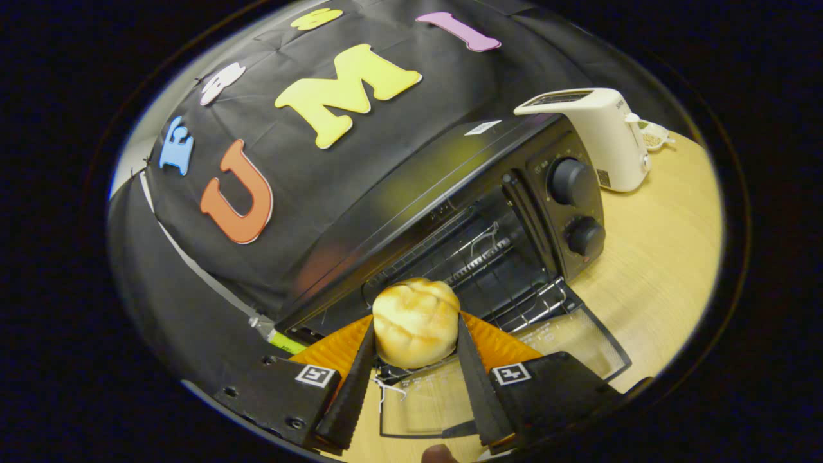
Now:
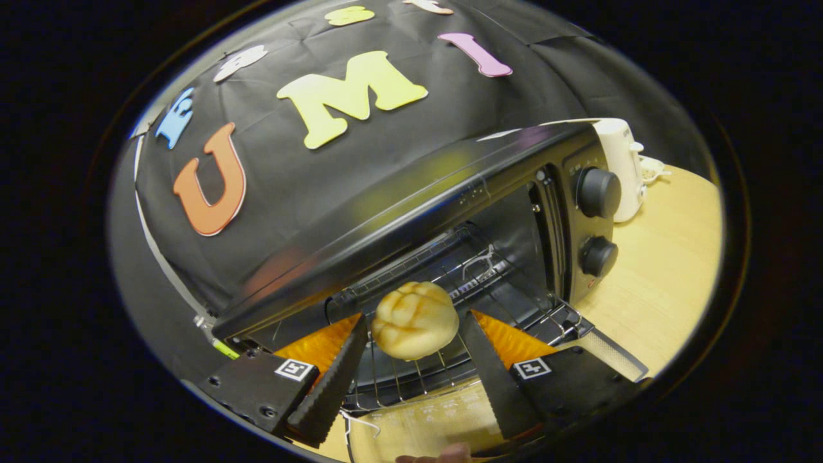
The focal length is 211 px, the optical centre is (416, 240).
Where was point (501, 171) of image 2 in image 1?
[462, 187]
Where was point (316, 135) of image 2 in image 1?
[325, 135]
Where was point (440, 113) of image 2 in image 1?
[439, 93]
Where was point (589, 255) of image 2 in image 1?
[574, 236]
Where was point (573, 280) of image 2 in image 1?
[562, 258]
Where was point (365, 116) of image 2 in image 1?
[367, 109]
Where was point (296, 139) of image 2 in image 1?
[307, 143]
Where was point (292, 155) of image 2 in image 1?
[307, 158]
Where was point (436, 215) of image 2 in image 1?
[416, 229]
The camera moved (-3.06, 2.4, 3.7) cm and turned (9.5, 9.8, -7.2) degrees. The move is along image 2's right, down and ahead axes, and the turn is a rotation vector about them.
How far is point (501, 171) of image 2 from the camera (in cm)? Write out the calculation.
In image 1: (462, 187)
Lens distortion: too large to triangulate
Estimated depth ≈ 8.8 cm
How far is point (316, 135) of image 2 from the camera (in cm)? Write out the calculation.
In image 1: (325, 135)
Lens distortion: too large to triangulate
Estimated depth ≈ 40.6 cm
